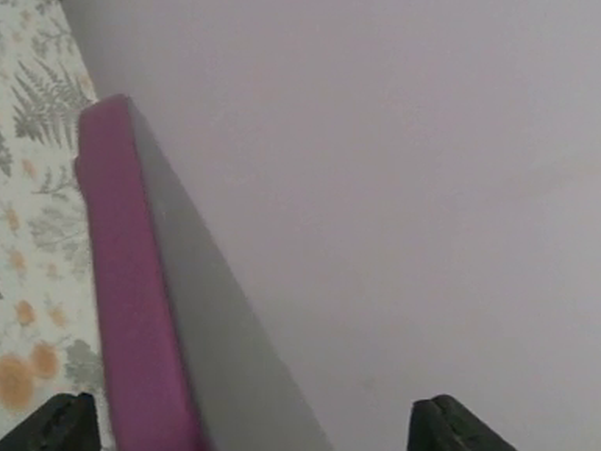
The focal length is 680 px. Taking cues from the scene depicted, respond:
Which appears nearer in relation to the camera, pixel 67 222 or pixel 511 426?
pixel 67 222

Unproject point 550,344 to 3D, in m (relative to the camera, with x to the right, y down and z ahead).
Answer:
(0.265, 0.126, 0.756)

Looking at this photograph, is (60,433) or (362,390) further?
(362,390)

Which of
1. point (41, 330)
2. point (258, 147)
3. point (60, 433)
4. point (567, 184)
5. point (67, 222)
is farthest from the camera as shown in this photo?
point (258, 147)

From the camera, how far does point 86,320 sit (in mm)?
581

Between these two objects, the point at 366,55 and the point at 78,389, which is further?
the point at 366,55

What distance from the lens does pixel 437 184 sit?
0.745 metres

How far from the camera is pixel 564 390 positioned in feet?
2.504

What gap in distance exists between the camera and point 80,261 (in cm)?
60.3

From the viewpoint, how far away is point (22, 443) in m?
0.074

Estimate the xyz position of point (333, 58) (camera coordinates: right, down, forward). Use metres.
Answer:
(0.034, -0.184, 0.739)

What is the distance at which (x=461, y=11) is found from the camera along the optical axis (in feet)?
2.319

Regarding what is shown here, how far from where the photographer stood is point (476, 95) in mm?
721

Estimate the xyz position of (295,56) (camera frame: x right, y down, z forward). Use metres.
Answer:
(-0.007, -0.188, 0.746)

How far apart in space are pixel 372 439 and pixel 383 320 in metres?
0.145

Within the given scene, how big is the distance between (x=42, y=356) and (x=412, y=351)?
1.396 ft

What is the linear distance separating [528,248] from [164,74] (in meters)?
0.448

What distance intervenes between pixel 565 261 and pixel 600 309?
6.1 cm

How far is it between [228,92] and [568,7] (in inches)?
14.43

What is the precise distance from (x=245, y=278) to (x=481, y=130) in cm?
31.3

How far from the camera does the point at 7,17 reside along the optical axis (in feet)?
2.020

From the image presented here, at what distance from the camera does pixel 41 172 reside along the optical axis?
587 mm

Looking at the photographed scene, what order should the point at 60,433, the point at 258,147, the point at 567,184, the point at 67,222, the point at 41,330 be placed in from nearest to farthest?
the point at 60,433 → the point at 41,330 → the point at 67,222 → the point at 567,184 → the point at 258,147
